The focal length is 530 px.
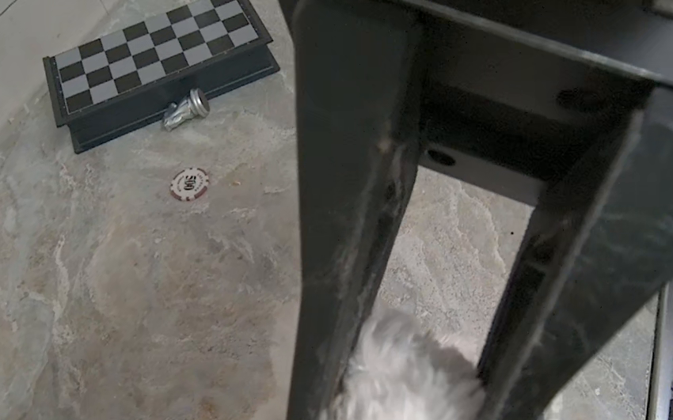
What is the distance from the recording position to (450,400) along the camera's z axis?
94 mm

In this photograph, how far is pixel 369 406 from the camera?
0.296ft

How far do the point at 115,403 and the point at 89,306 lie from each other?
0.334ft

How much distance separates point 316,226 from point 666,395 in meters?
0.40

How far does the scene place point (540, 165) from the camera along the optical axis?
0.12 m

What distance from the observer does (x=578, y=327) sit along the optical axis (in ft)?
0.27

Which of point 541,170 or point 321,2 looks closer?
point 321,2

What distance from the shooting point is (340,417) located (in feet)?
0.29

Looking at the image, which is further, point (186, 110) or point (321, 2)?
point (186, 110)

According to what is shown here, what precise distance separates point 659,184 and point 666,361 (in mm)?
391

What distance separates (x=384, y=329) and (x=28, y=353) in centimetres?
47.4

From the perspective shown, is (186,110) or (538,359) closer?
(538,359)

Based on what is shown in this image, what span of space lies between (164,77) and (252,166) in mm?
145

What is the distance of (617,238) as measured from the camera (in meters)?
0.08

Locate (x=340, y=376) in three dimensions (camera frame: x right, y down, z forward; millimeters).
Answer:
(1, 29, 96)

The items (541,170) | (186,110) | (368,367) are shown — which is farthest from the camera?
(186,110)

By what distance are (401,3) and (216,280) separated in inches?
17.00

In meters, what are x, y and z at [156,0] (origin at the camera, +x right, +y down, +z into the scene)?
(-0.247, -0.263, 0.785)

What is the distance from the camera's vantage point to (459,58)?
9.2 cm

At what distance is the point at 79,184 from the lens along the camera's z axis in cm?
58.8

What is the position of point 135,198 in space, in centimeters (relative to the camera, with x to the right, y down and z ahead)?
(-20.7, -0.7, 56.5)

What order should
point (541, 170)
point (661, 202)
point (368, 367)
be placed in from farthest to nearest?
point (541, 170)
point (368, 367)
point (661, 202)

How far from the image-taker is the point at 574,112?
9.2 cm
